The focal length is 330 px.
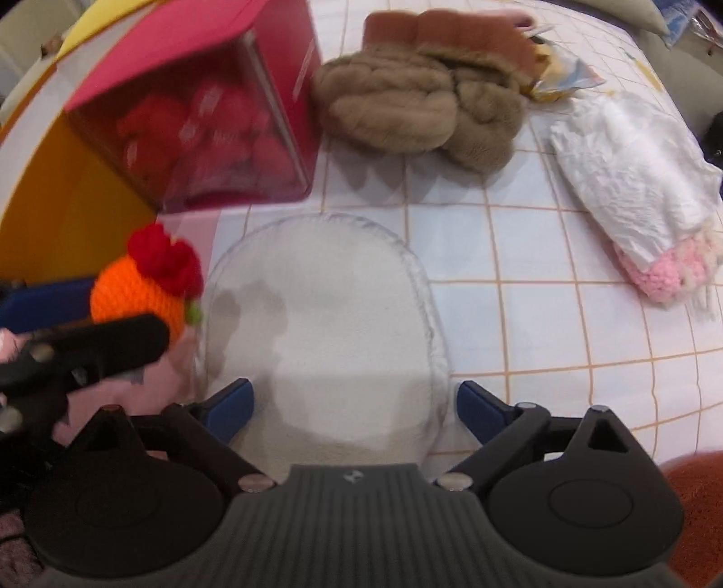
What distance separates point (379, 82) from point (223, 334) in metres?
0.160

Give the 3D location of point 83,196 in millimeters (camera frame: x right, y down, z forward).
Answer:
(-159, -62, 140)

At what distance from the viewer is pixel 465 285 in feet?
0.561

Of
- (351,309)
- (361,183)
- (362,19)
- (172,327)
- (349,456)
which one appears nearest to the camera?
(172,327)

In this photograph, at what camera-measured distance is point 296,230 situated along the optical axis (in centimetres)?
18.9

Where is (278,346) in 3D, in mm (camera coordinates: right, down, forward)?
(-40, 21, 168)

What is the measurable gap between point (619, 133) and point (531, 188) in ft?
0.237

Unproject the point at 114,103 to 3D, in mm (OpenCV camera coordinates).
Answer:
(-125, -103, 116)

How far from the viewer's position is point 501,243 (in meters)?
0.176

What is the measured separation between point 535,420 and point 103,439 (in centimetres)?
11.5

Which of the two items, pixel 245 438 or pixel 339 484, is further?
pixel 245 438

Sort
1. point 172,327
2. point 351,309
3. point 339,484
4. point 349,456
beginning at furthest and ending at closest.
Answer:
point 351,309
point 349,456
point 172,327
point 339,484

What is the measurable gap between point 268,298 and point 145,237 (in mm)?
83

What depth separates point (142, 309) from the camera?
98 millimetres

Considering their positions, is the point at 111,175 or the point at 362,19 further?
the point at 362,19

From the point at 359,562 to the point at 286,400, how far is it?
0.421ft

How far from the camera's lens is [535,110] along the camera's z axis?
206mm

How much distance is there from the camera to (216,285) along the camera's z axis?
7.32 inches

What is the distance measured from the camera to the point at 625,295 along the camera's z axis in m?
0.155

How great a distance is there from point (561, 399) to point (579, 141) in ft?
0.506

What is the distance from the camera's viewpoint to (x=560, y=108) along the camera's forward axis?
8.05 inches

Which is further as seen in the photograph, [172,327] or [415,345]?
[415,345]

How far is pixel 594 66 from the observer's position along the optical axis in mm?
223
